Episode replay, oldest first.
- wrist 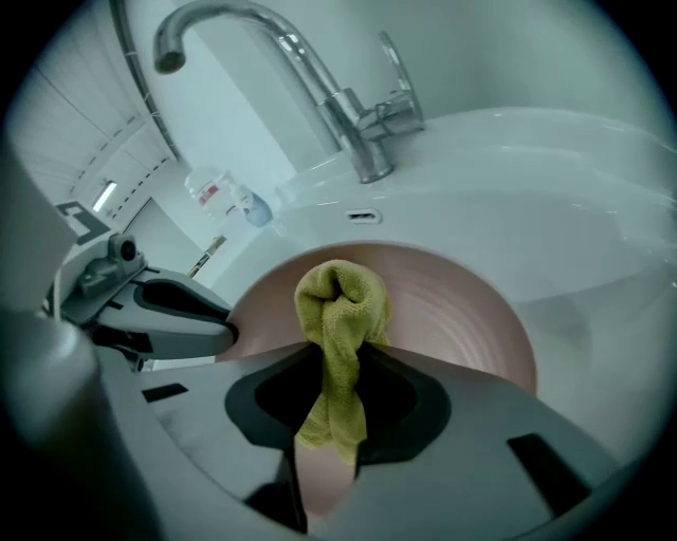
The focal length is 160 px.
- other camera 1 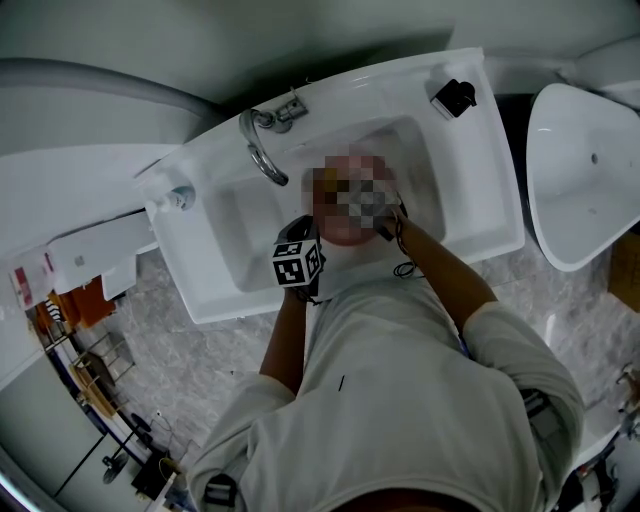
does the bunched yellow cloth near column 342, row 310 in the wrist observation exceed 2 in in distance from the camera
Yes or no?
Yes
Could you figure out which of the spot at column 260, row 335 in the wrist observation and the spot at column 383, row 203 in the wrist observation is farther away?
The spot at column 383, row 203 in the wrist observation
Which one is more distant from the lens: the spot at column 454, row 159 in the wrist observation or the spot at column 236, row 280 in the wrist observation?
The spot at column 236, row 280 in the wrist observation
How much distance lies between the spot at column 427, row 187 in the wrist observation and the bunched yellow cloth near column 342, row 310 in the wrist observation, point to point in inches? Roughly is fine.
Roughly 5 in
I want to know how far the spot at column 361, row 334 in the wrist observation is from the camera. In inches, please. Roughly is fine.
Roughly 3 in
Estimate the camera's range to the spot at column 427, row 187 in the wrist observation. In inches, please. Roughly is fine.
Roughly 5 in
